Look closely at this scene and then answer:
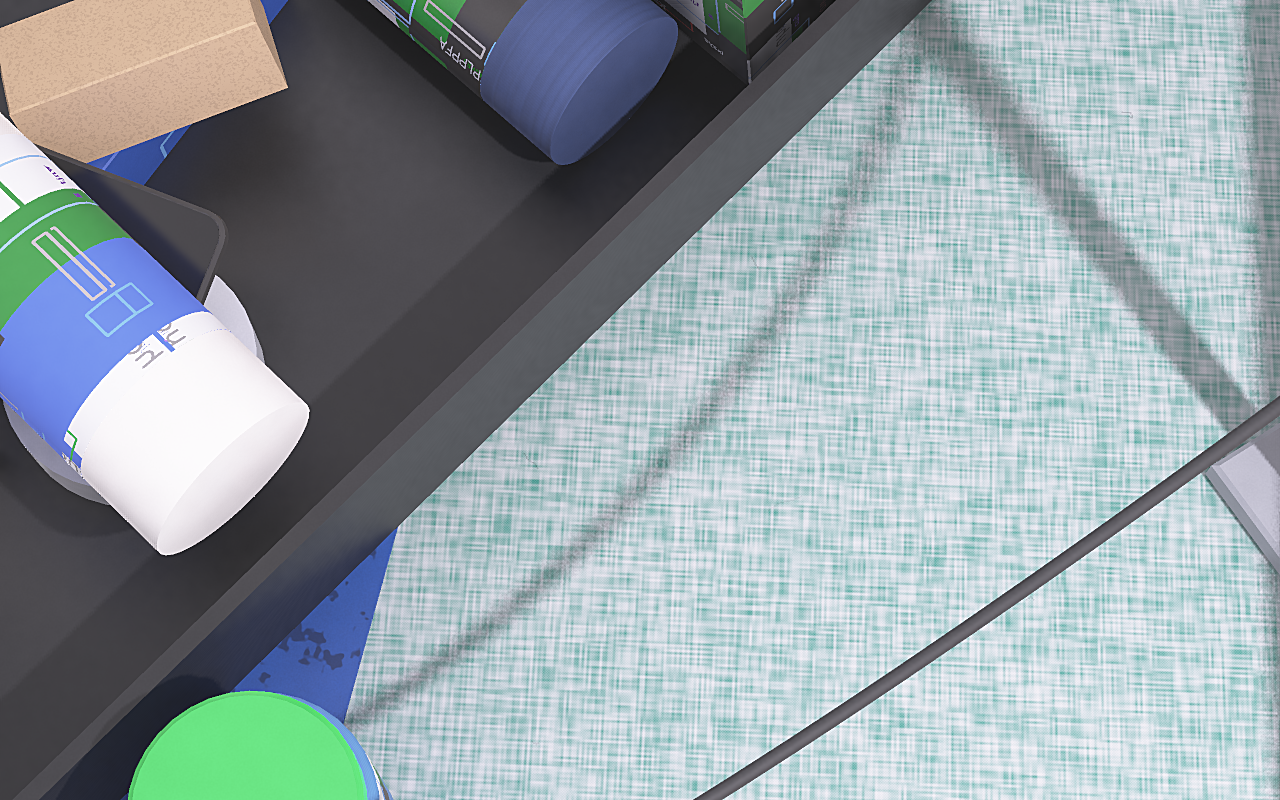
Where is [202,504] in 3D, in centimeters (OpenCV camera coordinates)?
(-15.9, 3.8, 85.7)

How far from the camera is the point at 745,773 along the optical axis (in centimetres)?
69.8

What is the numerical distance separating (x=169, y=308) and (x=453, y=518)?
0.521 feet

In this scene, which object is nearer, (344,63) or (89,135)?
(89,135)

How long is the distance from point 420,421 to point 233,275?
0.14m

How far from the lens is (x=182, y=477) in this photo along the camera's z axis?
830 millimetres

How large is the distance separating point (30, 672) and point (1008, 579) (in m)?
0.39

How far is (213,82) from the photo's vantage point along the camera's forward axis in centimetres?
93.8

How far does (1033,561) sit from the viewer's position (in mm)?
944

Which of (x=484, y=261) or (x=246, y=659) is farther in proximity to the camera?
(x=484, y=261)

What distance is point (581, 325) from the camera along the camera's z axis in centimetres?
95.4

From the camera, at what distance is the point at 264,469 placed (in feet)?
2.91

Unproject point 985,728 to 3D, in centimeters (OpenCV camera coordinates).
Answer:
(13.5, 12.8, 92.2)

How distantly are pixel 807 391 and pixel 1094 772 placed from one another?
0.19m

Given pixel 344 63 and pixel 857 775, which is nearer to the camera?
pixel 857 775

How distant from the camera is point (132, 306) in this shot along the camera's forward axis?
0.85m

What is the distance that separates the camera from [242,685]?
927 mm

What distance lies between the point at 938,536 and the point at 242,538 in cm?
27.9

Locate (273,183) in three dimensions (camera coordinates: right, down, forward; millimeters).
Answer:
(-155, -91, 995)

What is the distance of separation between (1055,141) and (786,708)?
272mm

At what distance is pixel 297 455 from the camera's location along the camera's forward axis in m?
0.96
